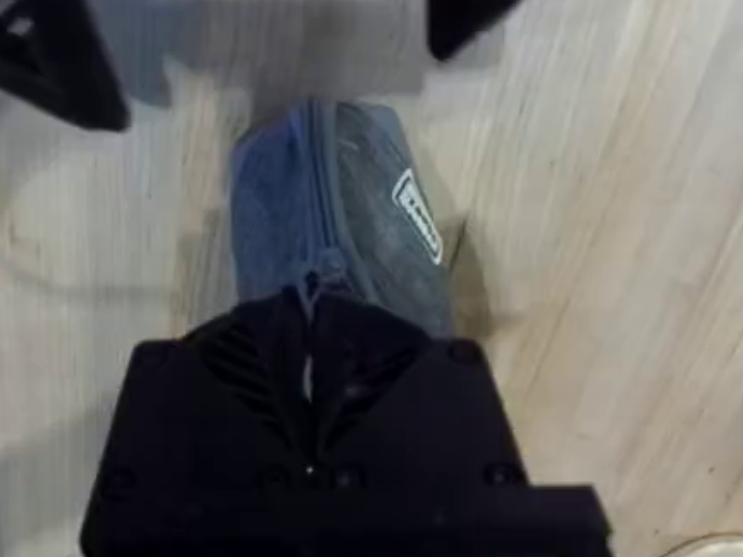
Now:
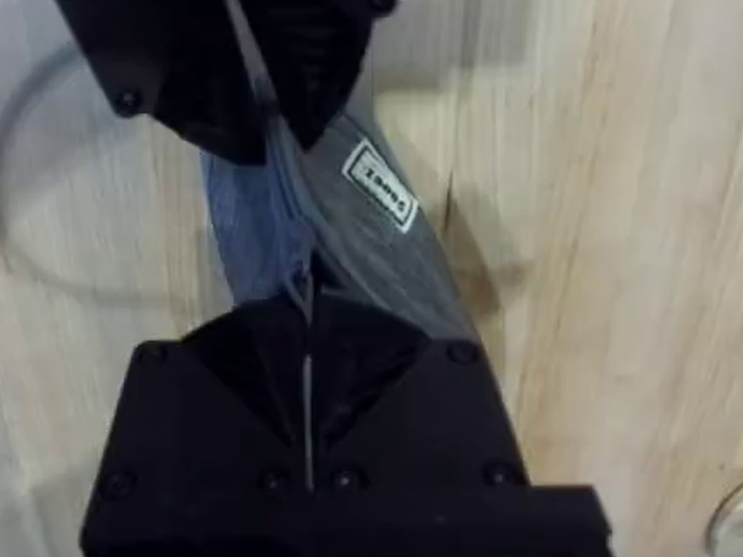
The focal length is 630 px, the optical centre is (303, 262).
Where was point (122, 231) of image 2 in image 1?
[137, 219]
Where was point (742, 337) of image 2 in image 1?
[697, 414]
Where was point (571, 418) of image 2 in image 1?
[531, 466]
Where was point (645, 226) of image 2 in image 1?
[632, 296]
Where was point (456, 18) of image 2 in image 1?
[499, 72]
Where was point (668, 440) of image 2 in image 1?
[614, 500]
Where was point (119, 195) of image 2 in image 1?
[141, 183]
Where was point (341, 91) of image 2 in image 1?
moved
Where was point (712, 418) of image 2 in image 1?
[657, 485]
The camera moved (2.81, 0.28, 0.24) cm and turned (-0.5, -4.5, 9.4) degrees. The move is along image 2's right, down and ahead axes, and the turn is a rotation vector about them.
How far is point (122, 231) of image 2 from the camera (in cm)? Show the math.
In image 1: (137, 219)
Lens distortion: small
Without the rotation = (137, 219) rotated by (0.5, 4.5, -9.4) degrees = (184, 238)
Disparity in x = 184 − 122 = 62 px
Pixels from centre = 184 − 303 = -119 px
Depth = (focal length × move right − pixels from centre × move ahead) / disparity = (630 × 2.81 − (-119) × 0.24) / 62 = (1770.3 − (-28.56)) / 62 = 1798.86 / 62 = 29.0 cm
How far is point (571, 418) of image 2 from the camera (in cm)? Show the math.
In image 1: (531, 466)
Lens distortion: small
Without the rotation = (531, 466) rotated by (0.5, 4.5, -9.4) degrees = (619, 422)
Disparity in x = 619 − 571 = 48 px
Pixels from centre = 619 − 303 = 316 px
Depth = (focal length × move right − pixels from centre × move ahead) / disparity = (630 × 2.81 − 316 × 0.24) / 48 = (1770.3 − 75.84) / 48 = 1694.46 / 48 = 35.3 cm
